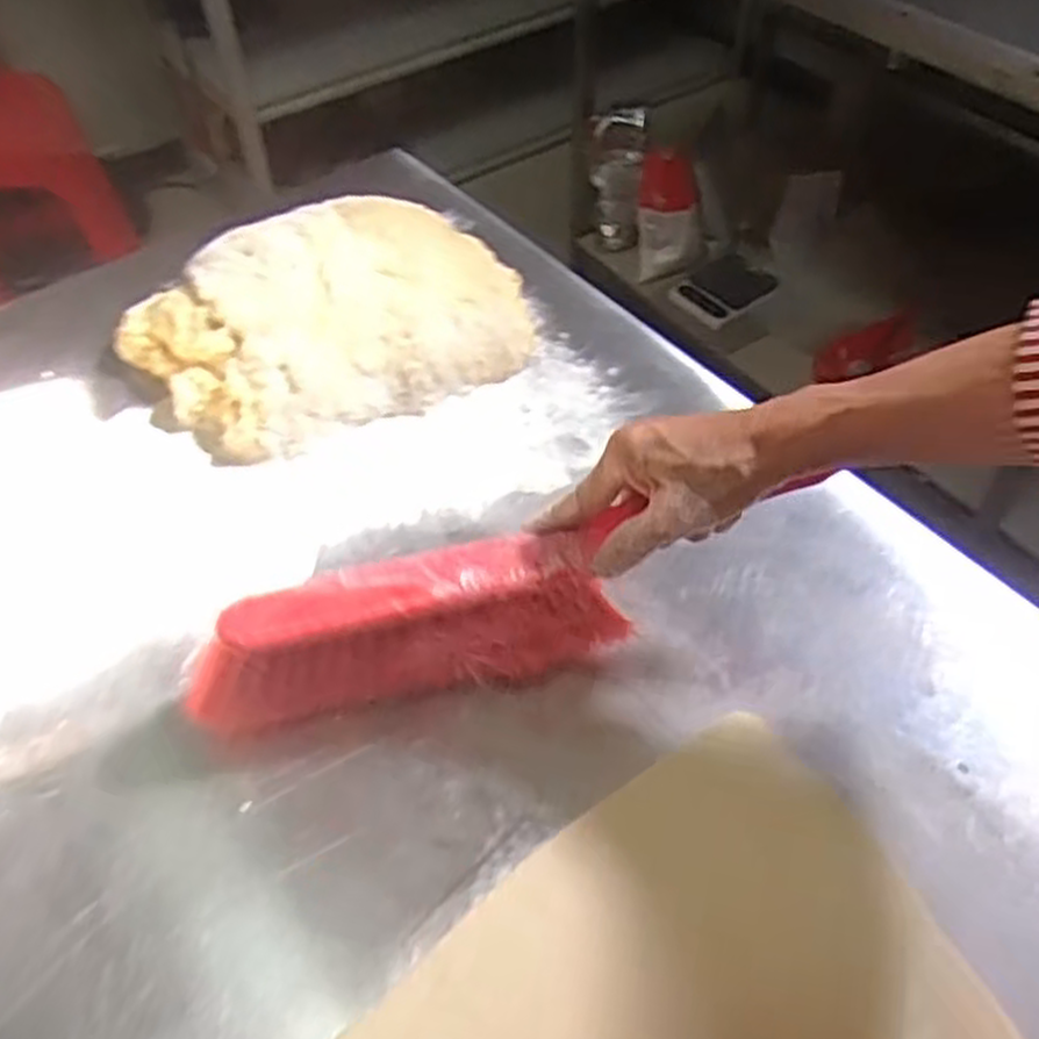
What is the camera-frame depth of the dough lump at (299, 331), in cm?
73.8
